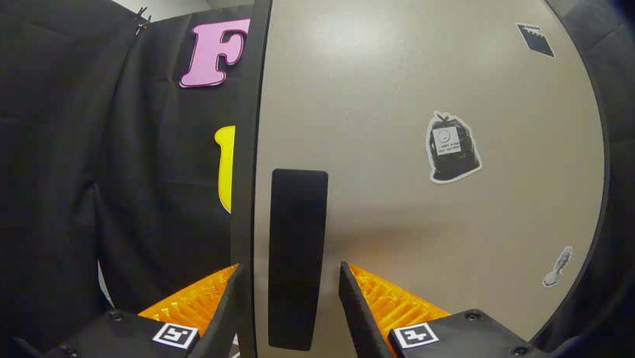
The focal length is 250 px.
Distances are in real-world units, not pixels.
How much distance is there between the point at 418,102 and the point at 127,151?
3.284 ft

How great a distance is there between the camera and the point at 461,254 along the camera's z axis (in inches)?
6.03

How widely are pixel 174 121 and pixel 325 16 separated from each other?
2.590 ft

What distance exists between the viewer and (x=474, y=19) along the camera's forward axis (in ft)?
0.50

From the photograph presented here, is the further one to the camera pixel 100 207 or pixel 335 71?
pixel 100 207

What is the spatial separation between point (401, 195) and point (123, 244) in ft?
3.54

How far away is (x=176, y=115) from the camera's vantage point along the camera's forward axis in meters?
0.75

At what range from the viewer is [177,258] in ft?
2.52

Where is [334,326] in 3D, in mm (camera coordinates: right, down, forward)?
(16, 125, 152)

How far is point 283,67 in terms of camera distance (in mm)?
166

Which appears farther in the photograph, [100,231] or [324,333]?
[100,231]

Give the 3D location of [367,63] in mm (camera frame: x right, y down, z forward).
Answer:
(39, -96, 162)

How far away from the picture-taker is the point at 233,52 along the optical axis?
75.6 centimetres

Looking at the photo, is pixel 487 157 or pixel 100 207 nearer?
pixel 487 157

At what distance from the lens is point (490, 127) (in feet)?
0.49

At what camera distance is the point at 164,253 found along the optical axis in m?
0.77

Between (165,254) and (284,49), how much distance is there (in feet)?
3.04

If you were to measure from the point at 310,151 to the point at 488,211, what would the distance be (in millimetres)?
140

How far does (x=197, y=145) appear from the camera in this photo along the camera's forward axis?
760 millimetres

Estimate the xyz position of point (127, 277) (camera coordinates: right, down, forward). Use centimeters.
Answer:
(-81.8, 52.5, 75.6)

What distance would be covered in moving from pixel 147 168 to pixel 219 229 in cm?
37.8
